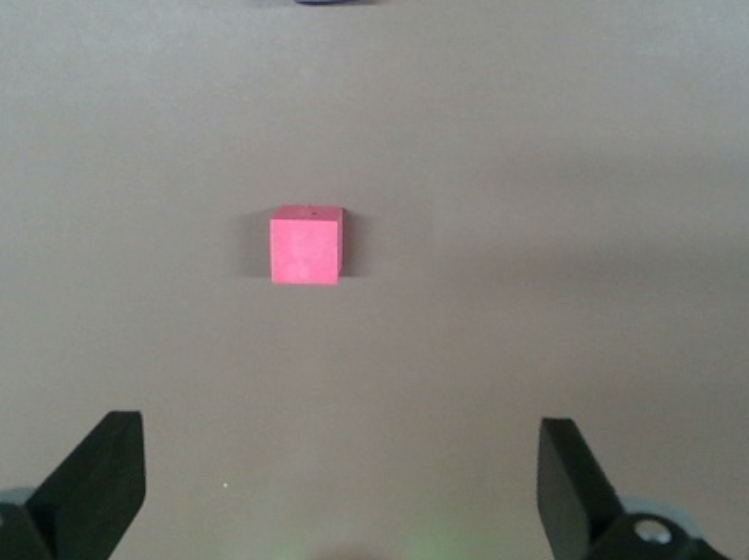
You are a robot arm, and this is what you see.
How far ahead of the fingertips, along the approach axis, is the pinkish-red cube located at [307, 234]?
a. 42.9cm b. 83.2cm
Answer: a
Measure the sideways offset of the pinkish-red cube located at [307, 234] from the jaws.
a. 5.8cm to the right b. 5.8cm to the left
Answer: b
